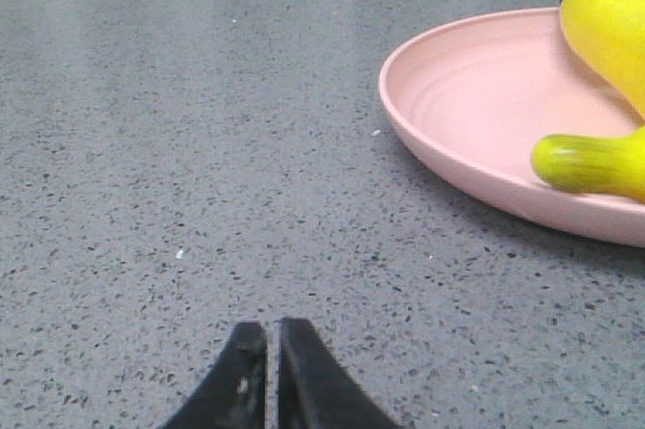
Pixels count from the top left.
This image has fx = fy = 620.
need to line up on the banana at (x=628, y=48), how much each way
Use a full sentence.
=> The lateral and vertical move bringing the gripper in line with the banana at (x=628, y=48) is 154 mm right and 47 mm up.
To get the tool pointing straight at the pink plate at (x=469, y=105), which way do I go and by how much? Use a full sentence.
=> Along its own axes, the gripper should go toward the pink plate at (x=469, y=105) by 100 mm right and 18 mm up.
How far in front of the tool tip does the pink plate at (x=469, y=105) sit along the tool axis, ignoring sideways offset? Use a full sentence.
=> In the pointing direction, the distance still to close between the jaws and the pink plate at (x=469, y=105) is 201 mm.
please estimate depth for the banana at (x=628, y=48)
Use a full sentence.
=> Along the camera's viewing axis, the banana at (x=628, y=48) is 264 mm out.
